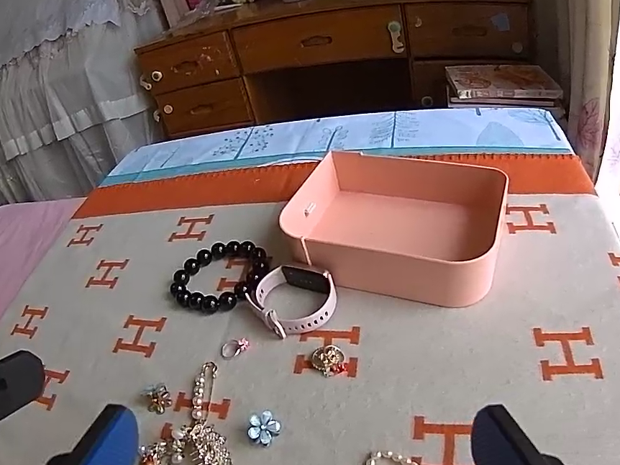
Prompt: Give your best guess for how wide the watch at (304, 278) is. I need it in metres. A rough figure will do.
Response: approx. 0.06 m

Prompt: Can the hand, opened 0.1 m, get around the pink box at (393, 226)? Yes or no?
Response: no

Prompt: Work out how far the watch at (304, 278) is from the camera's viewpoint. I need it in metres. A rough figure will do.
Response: approx. 0.36 m

